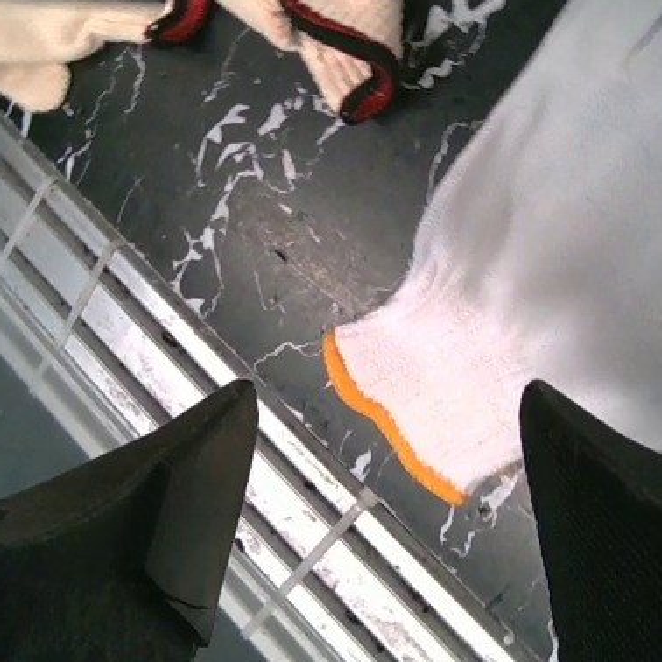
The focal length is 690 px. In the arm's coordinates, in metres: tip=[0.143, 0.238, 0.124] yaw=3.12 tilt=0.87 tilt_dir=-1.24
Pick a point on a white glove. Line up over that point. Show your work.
White glove: at (603, 244)
Spot straight below the gripper: (499, 345)
Offset right in the picture: about 0.035 m
Offset up in the picture: about 0.035 m
Picture right, in the arm's axes = (cos(yaw), sin(yaw)) = (cos(3.12), sin(3.12)) = (-1.000, 0.022)
Picture up, in the arm's axes = (-sin(yaw), cos(yaw)) = (-0.022, -1.000)
Move = offset right * picture right + offset up * picture up = 0.035 * (-1.000, 0.022) + 0.035 * (-0.022, -1.000) = (-0.036, -0.034) m
Goal = tip + move = (0.143, 0.238) + (-0.036, -0.034) = (0.107, 0.204) m
Distance to move = sqrt((-0.036)^2 + (-0.034)^2) = 0.050 m
Lined up before the move (within 0.02 m)? 0.050 >= 0.02, so no
